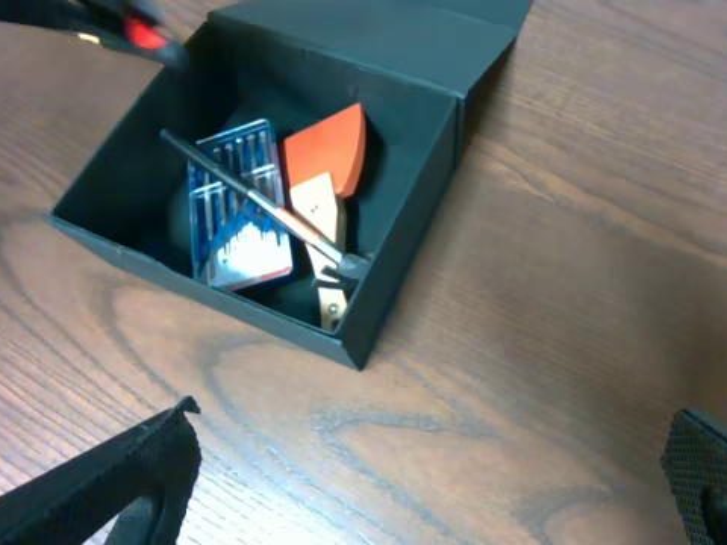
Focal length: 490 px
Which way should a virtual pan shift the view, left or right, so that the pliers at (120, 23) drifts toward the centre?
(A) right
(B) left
(B)
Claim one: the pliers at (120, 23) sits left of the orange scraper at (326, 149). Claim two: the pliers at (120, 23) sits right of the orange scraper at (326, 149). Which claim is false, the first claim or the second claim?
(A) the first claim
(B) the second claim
(B)
